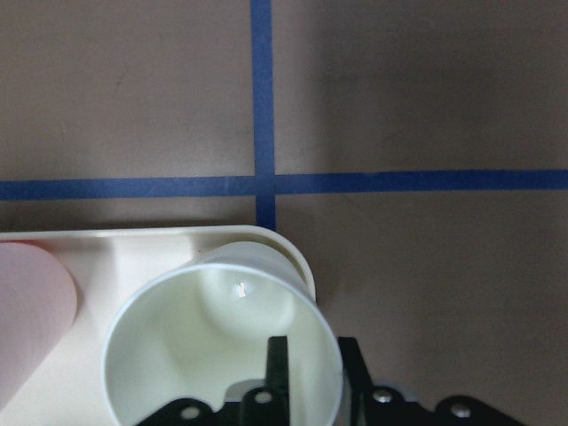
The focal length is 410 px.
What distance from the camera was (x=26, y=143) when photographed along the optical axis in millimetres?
204

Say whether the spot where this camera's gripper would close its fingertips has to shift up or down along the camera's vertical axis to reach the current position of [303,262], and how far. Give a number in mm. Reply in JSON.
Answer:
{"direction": "up", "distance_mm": 35}

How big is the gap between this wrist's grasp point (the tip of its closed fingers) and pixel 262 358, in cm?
5.2

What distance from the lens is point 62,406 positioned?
0.223 meters

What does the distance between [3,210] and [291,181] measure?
147mm

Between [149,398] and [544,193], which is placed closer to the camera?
[149,398]

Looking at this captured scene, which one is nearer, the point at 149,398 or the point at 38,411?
the point at 149,398

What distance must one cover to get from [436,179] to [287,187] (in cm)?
7.4

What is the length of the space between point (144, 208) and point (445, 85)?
160 millimetres

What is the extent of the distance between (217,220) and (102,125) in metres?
0.073

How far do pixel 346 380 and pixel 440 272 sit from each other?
0.340 feet

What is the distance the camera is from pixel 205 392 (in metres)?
0.174

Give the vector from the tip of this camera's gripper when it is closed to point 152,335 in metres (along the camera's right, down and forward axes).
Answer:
(-0.066, -0.010, 0.003)

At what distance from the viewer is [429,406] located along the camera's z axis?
22.3 centimetres

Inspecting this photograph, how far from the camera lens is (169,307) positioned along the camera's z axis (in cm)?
18.1

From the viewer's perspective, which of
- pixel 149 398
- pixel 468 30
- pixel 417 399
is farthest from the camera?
pixel 417 399

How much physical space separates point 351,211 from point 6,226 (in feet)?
0.579

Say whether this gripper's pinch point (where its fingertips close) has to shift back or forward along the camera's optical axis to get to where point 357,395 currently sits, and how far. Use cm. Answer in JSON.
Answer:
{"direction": "back", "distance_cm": 4.0}

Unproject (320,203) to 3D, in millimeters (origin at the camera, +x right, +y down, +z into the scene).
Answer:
(17, -6, 207)

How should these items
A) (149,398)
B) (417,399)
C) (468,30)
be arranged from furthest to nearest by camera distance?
1. (417,399)
2. (468,30)
3. (149,398)

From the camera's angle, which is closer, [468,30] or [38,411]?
[468,30]

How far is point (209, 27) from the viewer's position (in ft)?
0.639

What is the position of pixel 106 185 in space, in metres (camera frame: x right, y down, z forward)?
(-0.090, -0.014, 0.207)

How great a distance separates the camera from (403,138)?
202 millimetres

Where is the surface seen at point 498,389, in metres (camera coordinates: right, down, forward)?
(0.114, 0.094, 0.221)

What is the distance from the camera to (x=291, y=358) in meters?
0.188

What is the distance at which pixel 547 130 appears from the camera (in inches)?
7.91
